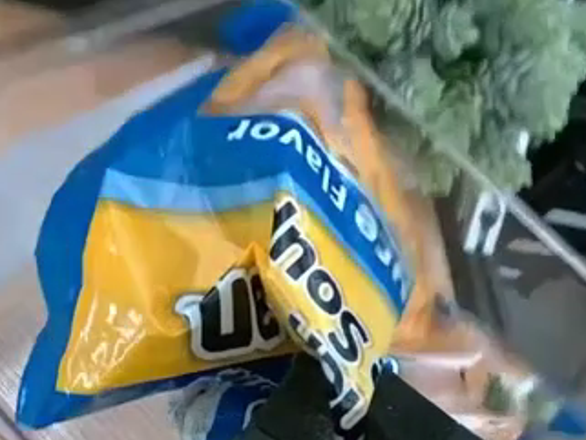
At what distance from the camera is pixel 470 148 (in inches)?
9.58

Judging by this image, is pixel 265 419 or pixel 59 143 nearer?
pixel 265 419

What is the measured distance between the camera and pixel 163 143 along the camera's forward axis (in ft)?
0.32

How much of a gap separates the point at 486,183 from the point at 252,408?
19.8cm

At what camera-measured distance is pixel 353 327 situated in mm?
88

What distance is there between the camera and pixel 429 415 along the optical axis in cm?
7.6

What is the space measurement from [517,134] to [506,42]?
0.04 meters

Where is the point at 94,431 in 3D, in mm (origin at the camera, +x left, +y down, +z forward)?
(73, 78, 209)

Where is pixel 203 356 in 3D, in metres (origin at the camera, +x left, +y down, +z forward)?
(0.014, 0.021, 0.089)

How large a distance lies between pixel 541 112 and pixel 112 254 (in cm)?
20.3

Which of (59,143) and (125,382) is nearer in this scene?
(125,382)

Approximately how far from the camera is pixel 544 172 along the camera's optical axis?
45.7cm

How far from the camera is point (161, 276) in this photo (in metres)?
0.09

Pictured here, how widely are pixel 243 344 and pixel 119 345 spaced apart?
0.74 inches

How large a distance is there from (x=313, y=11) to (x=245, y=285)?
6.29 inches

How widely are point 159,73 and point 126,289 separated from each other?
261mm

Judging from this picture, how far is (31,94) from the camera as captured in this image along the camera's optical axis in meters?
0.29

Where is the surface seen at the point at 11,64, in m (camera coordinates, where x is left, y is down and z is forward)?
(0.140, -0.077, 0.295)

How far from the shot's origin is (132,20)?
0.33 meters

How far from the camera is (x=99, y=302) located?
0.09 meters
